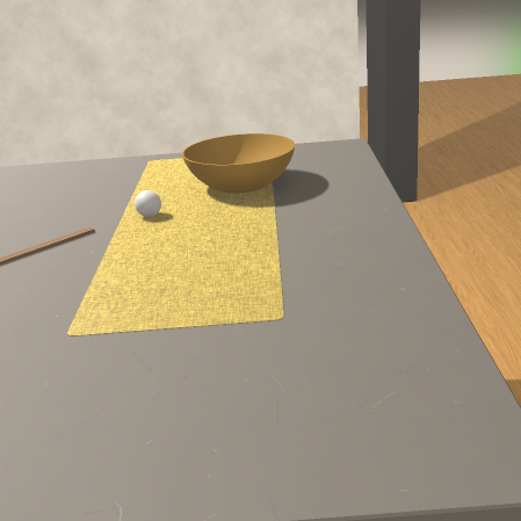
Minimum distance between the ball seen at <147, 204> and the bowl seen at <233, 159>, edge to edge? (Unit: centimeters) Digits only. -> 8
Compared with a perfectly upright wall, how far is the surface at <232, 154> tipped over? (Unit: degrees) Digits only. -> 35
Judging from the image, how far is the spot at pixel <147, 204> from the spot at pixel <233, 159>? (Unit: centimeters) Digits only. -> 24
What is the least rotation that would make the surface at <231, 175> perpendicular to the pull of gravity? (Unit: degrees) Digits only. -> 64
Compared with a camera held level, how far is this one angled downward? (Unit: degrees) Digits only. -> 24
